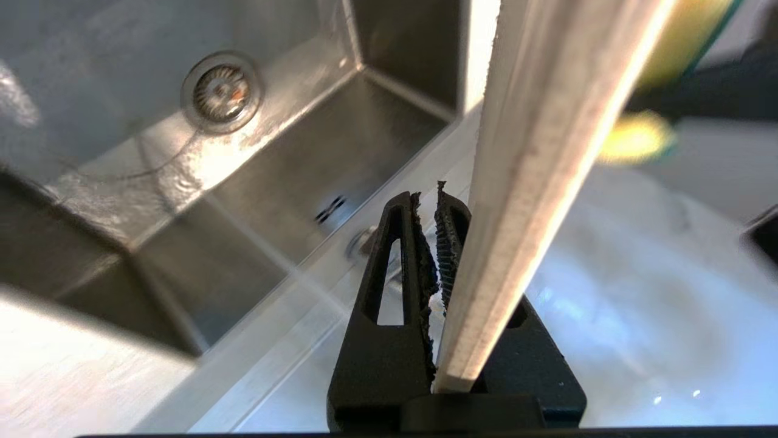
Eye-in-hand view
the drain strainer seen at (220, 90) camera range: 52cm
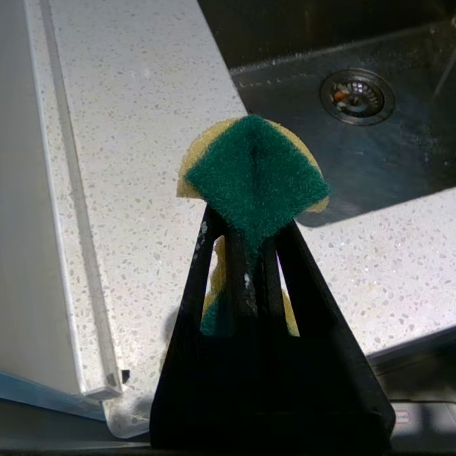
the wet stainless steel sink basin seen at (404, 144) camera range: 65cm
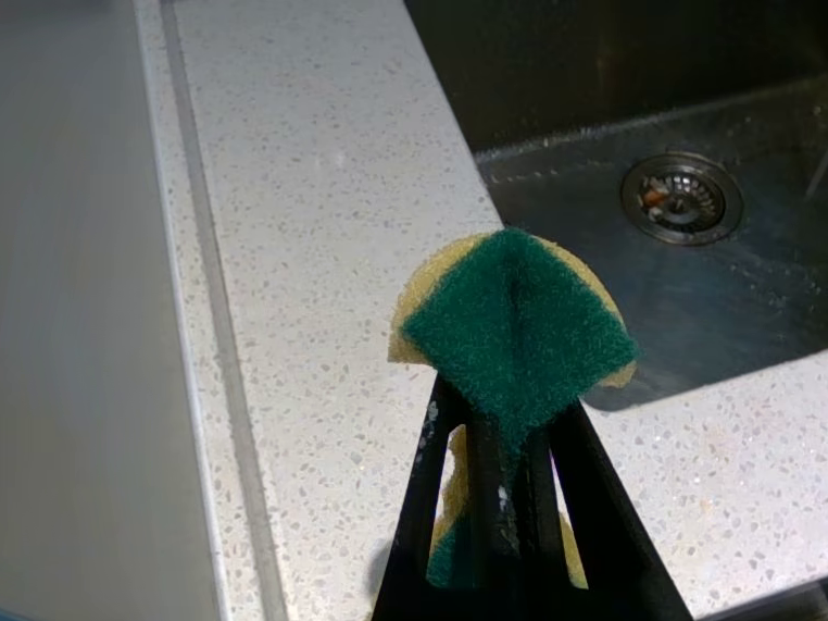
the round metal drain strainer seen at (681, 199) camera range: 70cm
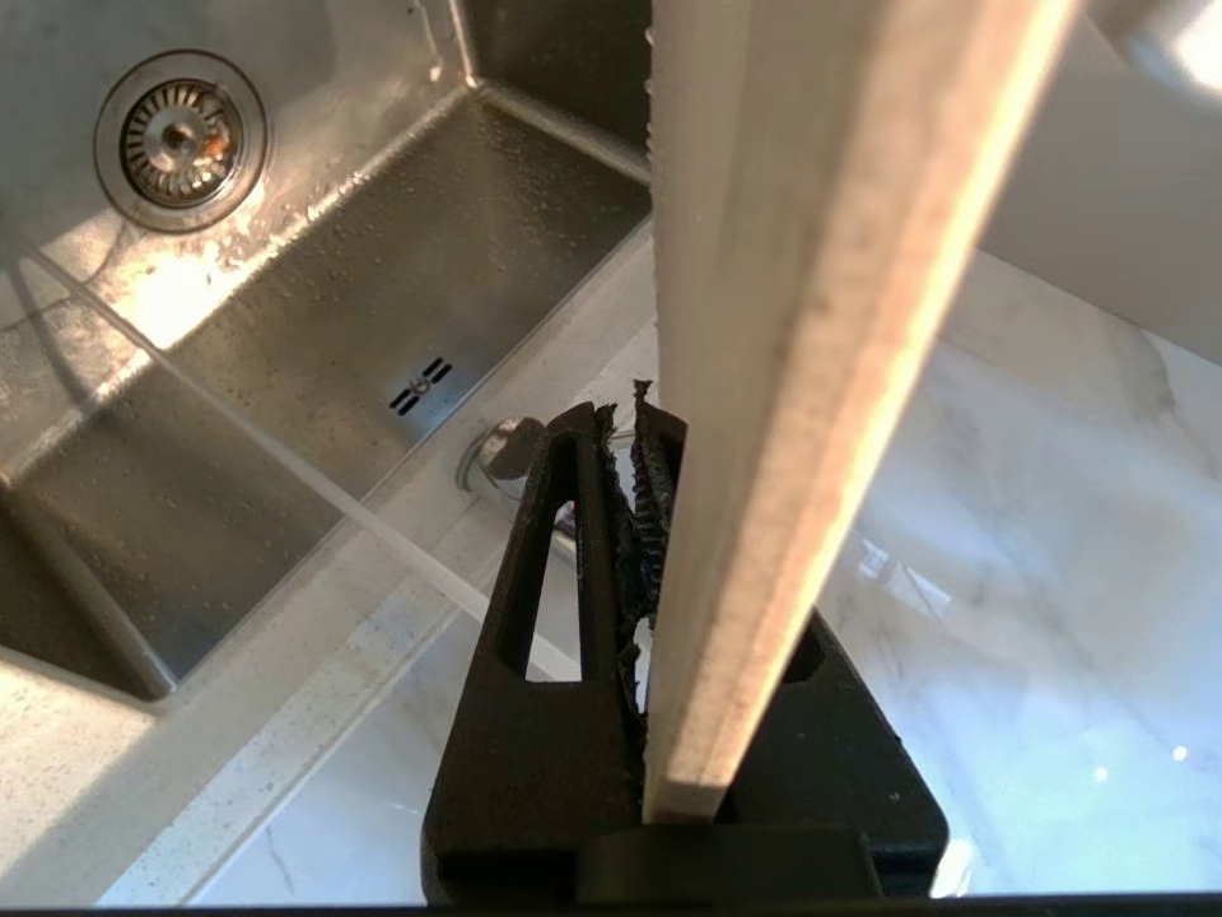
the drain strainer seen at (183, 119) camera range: 51cm
